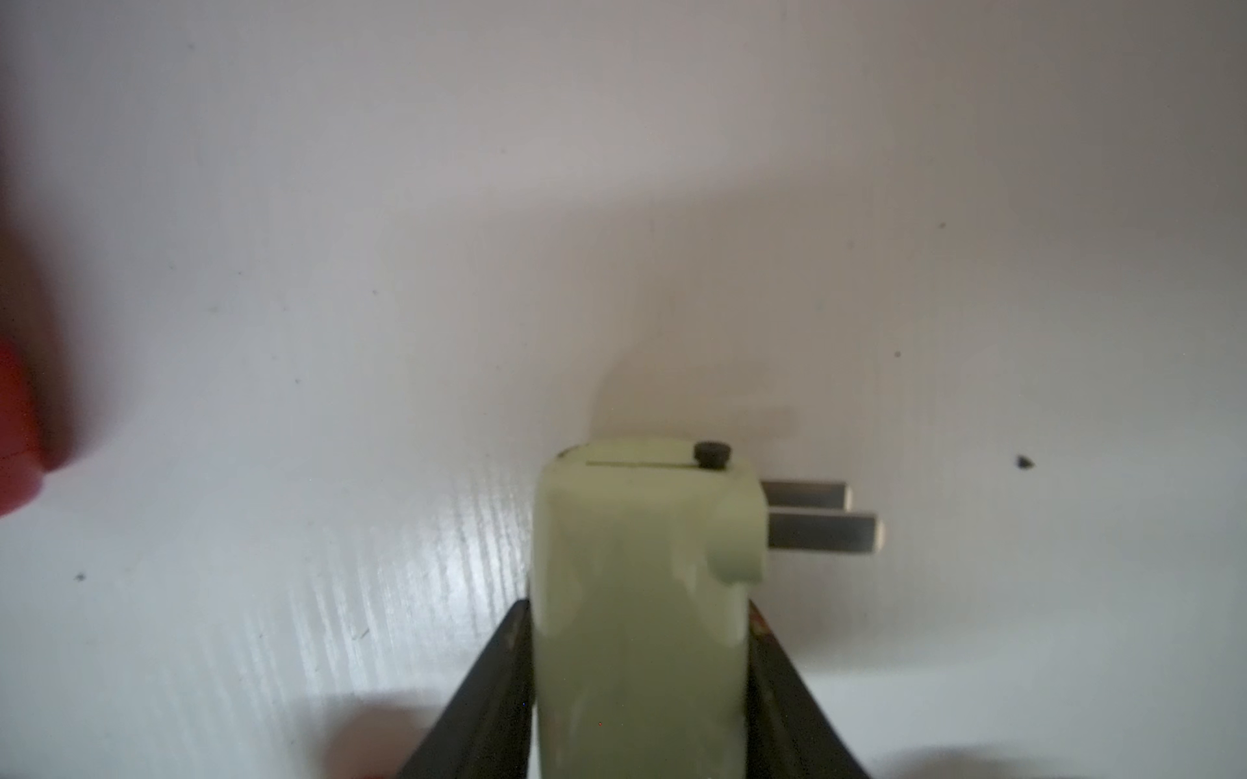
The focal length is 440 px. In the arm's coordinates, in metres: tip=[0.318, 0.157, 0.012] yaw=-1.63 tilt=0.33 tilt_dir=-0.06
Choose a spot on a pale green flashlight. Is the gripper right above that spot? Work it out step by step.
Pale green flashlight: at (640, 606)
Where the gripper would land: (636, 630)
Error right in the image ~ 0.001 m
Error up in the image ~ 0.019 m
Image right, in the arm's axes = (cos(yaw), sin(yaw)) = (cos(-1.63), sin(-1.63)) = (-0.059, -0.998)
Image up, in the arm's axes = (-sin(yaw), cos(yaw)) = (0.998, -0.059)
Move = error right * image right + error up * image up = 0.001 * (-0.059, -0.998) + 0.019 * (0.998, -0.059) = (0.019, -0.002) m
New position = tip + move = (0.318, 0.157) + (0.019, -0.002) = (0.337, 0.155) m
Length of the move = sqrt(0.019**2 + (-0.002)**2) = 0.019 m
Lined up (within 0.02 m)? 0.019 < 0.02, so yes
